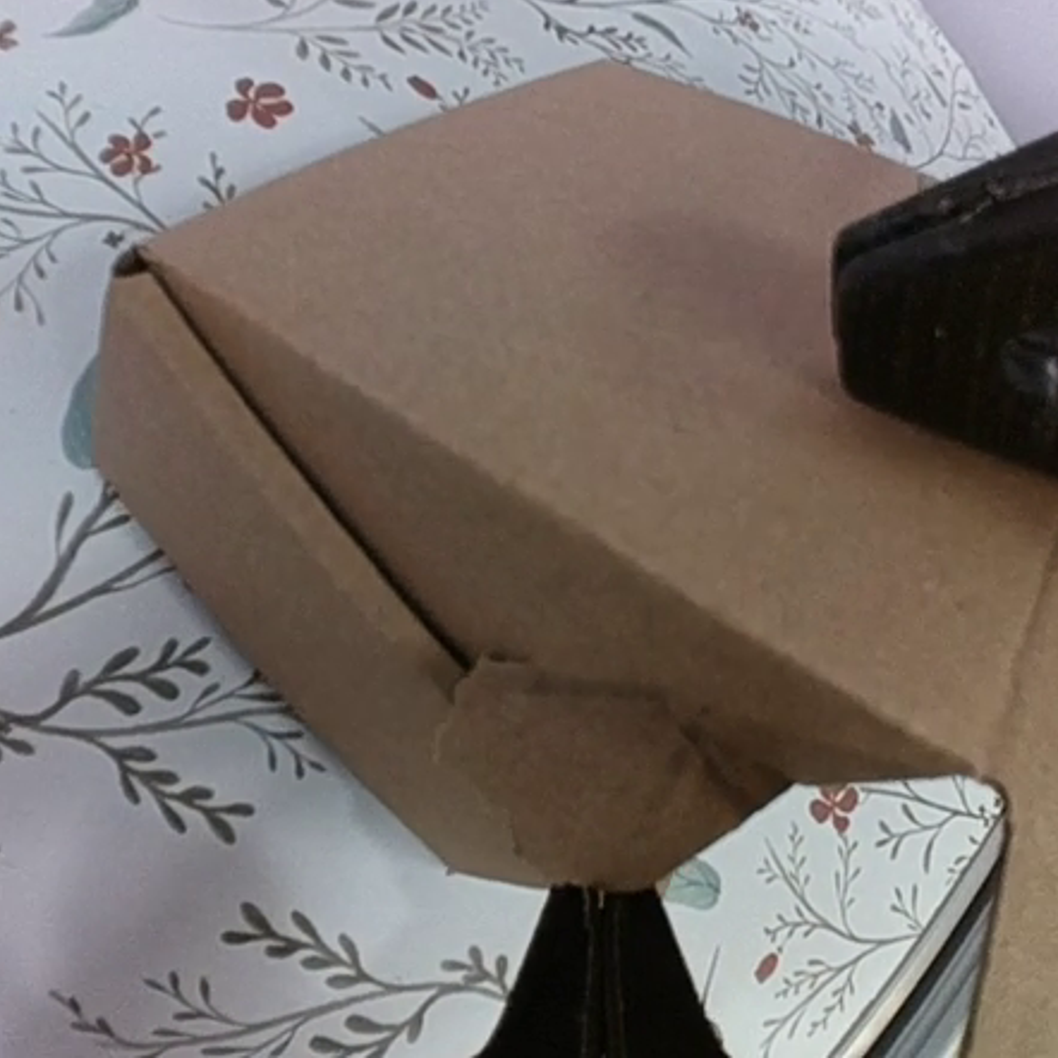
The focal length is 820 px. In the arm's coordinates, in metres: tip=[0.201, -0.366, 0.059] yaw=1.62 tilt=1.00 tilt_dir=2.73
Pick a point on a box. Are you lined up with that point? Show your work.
Box: pixel (563, 412)
Where the gripper would land, going straight down: (603, 894)
Error right in the picture ≈ -0.027 m
Error up in the picture ≈ 0.044 m
Picture right, in the arm's axes = (cos(yaw), sin(yaw)) = (cos(1.62), sin(1.62)) = (-0.049, 0.999)
Picture up, in the arm's axes = (-sin(yaw), cos(yaw)) = (-0.999, -0.049)
Move = error right * picture right + error up * picture up = -0.027 * (-0.049, 0.999) + 0.044 * (-0.999, -0.049) = (-0.043, -0.029) m
Target = tip + move = (0.201, -0.366) + (-0.043, -0.029) = (0.158, -0.395) m
Distance to move = sqrt((-0.043)^2 + (-0.029)^2) = 0.052 m
Lined up (within 0.02 m)? 0.052 >= 0.02, so no
